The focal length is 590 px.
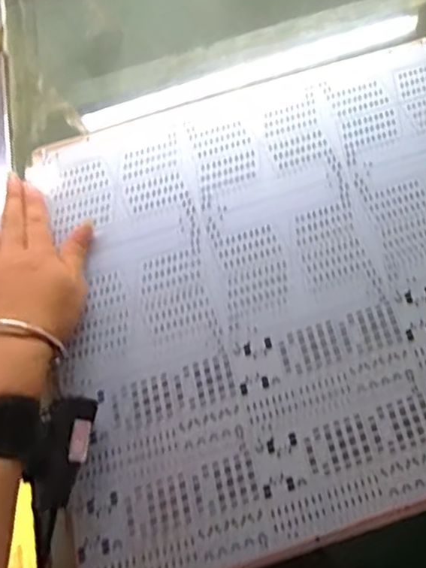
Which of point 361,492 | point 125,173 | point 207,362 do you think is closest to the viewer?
point 361,492

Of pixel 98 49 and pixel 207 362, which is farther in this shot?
pixel 98 49

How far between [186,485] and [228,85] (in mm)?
339

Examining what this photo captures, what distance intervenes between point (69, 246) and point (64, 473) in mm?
170

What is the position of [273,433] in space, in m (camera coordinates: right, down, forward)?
(0.048, 0.106, 0.466)

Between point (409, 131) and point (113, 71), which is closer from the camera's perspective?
point (409, 131)

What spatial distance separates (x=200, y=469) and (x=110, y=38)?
16.28 inches

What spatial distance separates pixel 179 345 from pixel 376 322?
6.19 inches

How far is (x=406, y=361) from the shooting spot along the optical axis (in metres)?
0.456

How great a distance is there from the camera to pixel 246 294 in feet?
1.623

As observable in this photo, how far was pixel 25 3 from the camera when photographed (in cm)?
62.9

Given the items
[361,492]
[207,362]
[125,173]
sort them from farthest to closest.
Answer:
[125,173] → [207,362] → [361,492]

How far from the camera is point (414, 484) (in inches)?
17.19

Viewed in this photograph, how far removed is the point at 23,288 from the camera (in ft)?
1.589

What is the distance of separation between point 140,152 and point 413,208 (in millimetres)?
255

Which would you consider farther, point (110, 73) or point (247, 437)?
point (110, 73)

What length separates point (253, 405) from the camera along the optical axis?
0.474 meters

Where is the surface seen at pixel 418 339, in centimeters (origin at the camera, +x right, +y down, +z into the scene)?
(16.1, 4.3, 45.7)

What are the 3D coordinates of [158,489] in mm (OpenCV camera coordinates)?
(-34, 140, 475)

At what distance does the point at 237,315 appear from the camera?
0.493m

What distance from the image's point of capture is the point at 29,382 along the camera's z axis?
0.446 metres

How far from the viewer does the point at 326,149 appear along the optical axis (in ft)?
1.672

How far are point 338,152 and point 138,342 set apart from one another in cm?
23.1
